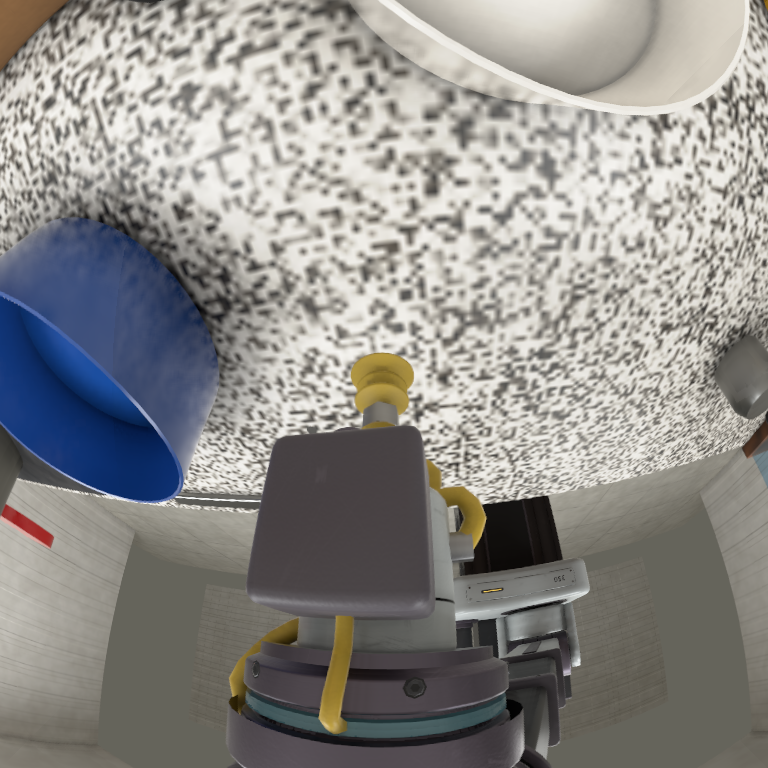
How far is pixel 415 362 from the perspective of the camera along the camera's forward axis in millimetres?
193

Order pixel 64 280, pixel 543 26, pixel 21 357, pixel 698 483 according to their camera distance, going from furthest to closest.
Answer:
1. pixel 698 483
2. pixel 21 357
3. pixel 64 280
4. pixel 543 26

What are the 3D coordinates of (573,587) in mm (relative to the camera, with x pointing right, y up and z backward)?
(406, -436, -574)

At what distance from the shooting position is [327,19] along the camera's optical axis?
0.073 m

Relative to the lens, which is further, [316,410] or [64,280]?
[316,410]

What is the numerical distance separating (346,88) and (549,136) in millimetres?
81

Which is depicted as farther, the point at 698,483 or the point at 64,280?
the point at 698,483

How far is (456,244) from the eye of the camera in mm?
142

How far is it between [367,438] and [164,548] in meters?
5.684

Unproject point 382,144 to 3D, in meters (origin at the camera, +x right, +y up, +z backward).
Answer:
(-0.001, 0.092, -0.111)

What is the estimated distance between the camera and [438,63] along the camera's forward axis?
0.069 meters

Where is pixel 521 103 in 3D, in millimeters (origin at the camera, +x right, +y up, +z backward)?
(53, 108, -95)

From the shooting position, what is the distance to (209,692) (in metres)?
4.233

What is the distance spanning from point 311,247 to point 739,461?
431.8cm

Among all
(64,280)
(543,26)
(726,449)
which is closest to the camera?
(543,26)

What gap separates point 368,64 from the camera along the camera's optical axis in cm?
8.7

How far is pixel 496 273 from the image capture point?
15.2 centimetres

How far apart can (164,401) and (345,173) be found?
12.3cm

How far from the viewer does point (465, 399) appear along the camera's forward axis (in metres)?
0.215

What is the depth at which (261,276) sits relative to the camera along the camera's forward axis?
0.153m

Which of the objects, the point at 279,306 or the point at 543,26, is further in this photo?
the point at 279,306

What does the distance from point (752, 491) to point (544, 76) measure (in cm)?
423.4

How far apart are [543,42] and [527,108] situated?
0.030m
